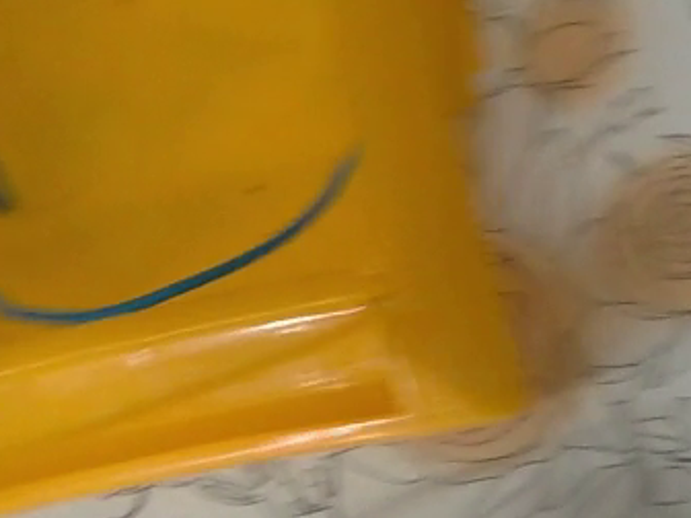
spatial distance the spot at (387, 181) to the yellow bin at pixel (116, 408): 5 cm
closer: the yellow bin at pixel (116, 408) or the spot at (556, 210): the yellow bin at pixel (116, 408)
distance the spot at (556, 210) to the spot at (328, 183): 4 cm
